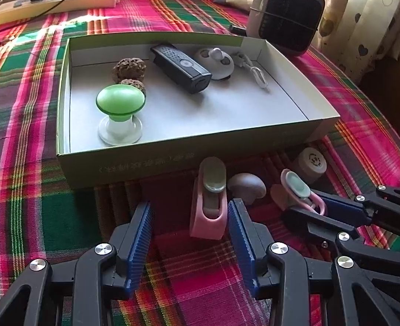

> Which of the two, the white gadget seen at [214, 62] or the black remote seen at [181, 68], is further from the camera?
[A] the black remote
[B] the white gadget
B
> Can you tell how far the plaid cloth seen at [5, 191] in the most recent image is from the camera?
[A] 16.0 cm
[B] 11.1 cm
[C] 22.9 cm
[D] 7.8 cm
B
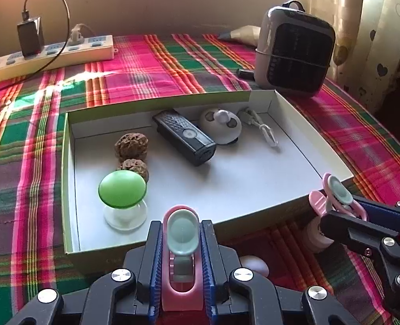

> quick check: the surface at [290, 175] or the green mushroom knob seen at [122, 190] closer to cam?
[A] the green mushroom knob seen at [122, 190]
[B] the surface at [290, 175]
A
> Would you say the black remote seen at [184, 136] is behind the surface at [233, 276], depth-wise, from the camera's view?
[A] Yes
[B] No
A
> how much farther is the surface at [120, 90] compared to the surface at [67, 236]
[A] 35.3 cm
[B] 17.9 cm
B
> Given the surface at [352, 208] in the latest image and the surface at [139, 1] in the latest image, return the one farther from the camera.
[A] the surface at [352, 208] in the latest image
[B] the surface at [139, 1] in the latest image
B
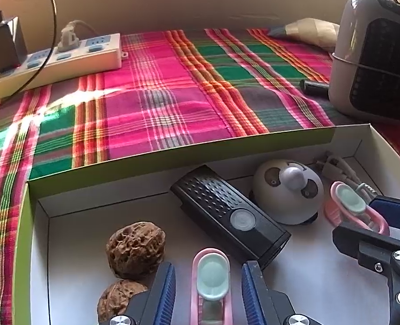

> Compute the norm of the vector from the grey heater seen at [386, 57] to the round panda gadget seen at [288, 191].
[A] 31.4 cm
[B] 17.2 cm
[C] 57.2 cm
B
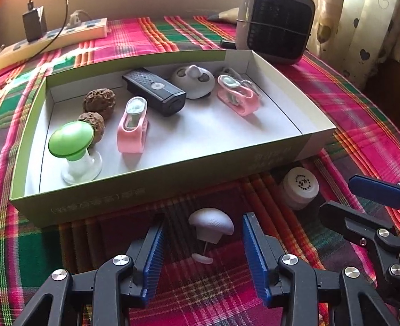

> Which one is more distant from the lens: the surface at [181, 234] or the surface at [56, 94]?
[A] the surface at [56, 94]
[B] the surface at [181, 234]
A
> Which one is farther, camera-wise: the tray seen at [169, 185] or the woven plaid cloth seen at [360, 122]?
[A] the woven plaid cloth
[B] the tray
A
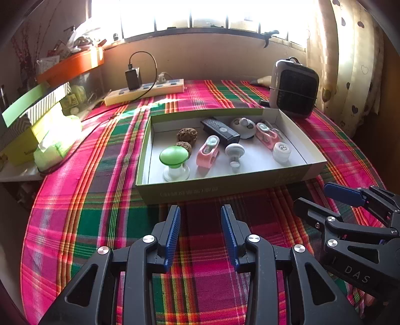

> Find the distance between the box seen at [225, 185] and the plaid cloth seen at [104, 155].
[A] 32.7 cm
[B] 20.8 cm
B
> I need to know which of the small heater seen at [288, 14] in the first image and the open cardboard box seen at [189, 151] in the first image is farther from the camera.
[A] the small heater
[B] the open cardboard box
A
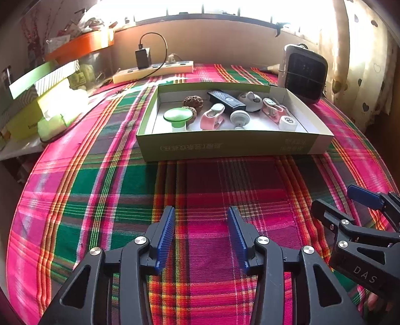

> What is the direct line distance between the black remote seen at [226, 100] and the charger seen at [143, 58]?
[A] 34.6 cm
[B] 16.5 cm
A
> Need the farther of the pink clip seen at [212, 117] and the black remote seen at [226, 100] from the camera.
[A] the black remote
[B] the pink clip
A
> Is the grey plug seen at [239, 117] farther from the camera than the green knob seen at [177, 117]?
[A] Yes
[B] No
A
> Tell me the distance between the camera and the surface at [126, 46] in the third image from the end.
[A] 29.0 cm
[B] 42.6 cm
A
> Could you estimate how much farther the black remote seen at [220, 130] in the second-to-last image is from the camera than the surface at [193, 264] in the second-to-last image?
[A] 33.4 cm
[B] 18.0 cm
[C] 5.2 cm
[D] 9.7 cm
D
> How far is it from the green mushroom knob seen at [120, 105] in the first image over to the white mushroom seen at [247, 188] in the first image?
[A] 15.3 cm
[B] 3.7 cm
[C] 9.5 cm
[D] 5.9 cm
C
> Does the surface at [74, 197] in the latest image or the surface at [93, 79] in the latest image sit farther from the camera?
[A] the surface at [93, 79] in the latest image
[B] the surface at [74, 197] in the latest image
A
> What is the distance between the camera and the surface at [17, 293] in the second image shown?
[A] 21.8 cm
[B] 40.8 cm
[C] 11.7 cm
C
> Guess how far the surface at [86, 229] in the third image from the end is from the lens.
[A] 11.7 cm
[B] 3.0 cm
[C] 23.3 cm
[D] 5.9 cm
A
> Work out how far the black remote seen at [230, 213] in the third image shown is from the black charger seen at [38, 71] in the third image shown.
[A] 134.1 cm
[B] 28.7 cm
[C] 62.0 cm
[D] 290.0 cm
B
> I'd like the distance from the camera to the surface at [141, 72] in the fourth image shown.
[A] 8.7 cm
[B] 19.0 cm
B
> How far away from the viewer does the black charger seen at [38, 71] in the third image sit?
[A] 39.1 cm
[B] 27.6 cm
B
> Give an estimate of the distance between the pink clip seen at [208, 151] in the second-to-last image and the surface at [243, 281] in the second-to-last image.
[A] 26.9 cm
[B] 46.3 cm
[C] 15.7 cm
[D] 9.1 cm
C
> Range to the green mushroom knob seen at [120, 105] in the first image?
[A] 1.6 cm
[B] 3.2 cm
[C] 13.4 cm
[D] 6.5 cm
C
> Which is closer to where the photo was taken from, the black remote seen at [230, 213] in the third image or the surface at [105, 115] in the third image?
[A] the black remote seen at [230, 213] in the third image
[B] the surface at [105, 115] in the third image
A
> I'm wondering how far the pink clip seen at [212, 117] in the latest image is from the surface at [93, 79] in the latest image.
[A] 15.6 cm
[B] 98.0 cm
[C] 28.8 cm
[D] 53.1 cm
D
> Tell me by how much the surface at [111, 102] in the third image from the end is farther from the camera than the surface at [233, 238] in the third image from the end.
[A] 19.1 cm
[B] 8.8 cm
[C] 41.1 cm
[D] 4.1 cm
D
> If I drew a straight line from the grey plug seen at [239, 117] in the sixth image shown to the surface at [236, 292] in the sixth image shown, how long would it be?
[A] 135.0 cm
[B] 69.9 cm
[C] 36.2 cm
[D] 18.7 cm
D
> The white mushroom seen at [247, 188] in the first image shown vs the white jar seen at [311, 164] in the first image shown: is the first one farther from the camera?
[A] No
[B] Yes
A
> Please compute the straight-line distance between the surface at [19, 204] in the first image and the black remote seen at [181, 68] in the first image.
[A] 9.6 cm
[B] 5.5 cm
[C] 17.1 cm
C
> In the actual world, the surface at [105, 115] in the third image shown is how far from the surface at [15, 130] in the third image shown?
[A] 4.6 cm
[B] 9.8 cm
B
